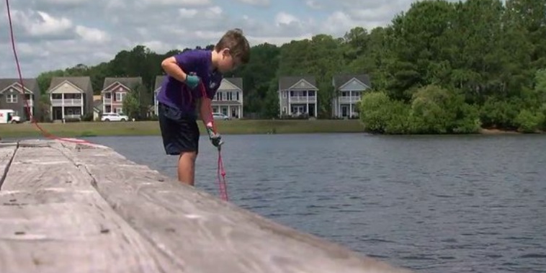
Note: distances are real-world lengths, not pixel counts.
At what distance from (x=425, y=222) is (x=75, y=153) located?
8397mm

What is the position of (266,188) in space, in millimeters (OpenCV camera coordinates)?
(-163, 1382, 22249)

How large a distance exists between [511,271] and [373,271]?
30.1ft

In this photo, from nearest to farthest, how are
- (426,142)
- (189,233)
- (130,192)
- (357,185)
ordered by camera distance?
1. (189,233)
2. (130,192)
3. (357,185)
4. (426,142)

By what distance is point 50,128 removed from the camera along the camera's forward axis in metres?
77.5

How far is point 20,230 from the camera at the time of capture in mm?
2810

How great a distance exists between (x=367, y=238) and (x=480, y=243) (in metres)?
1.77

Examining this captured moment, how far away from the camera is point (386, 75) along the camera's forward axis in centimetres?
7484

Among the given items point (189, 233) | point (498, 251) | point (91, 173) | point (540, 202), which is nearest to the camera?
point (189, 233)

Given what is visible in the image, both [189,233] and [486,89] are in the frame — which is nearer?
[189,233]

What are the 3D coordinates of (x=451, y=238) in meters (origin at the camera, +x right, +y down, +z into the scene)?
(2.84, 1.62, 13.27)

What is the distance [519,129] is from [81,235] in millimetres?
72998

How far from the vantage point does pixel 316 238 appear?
2.68 metres

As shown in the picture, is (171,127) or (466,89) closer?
(171,127)

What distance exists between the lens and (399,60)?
73655mm

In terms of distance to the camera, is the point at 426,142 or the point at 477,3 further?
the point at 477,3

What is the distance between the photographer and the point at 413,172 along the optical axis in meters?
28.0

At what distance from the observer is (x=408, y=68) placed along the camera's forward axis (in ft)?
239

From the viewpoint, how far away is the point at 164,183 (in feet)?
15.7

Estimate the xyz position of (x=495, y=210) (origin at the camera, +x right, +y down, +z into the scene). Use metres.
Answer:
(4.50, 1.50, 16.93)

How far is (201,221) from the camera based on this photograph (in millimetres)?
2980

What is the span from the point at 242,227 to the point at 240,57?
4185 millimetres

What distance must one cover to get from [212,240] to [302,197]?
17355mm
